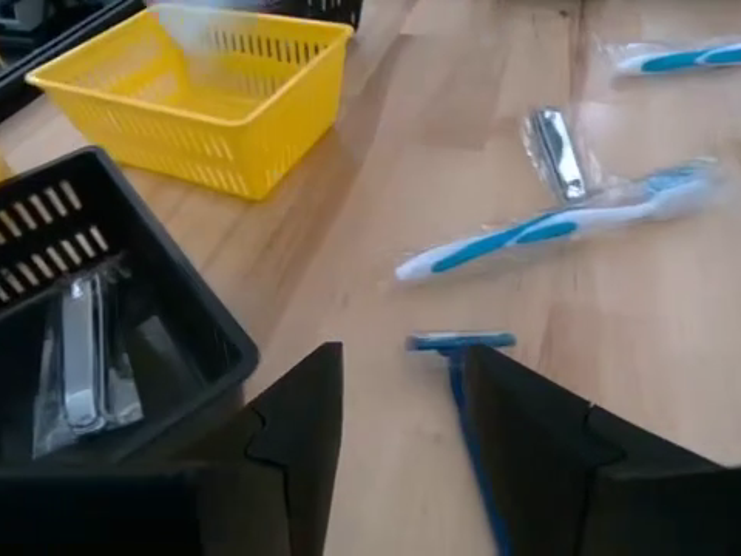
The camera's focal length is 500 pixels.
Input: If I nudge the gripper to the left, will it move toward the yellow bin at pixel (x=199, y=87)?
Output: yep
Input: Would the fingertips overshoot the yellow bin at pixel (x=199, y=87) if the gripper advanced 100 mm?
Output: nope
